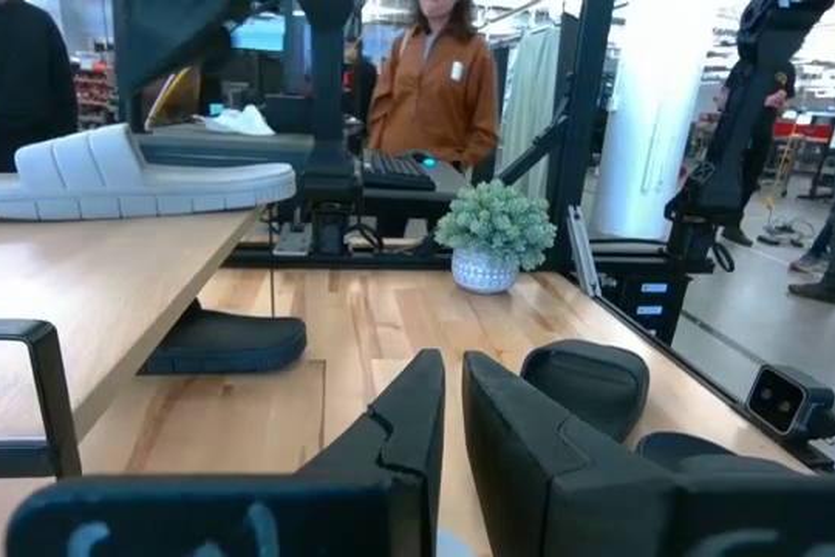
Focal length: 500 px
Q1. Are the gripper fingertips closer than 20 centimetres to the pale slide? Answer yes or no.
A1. no

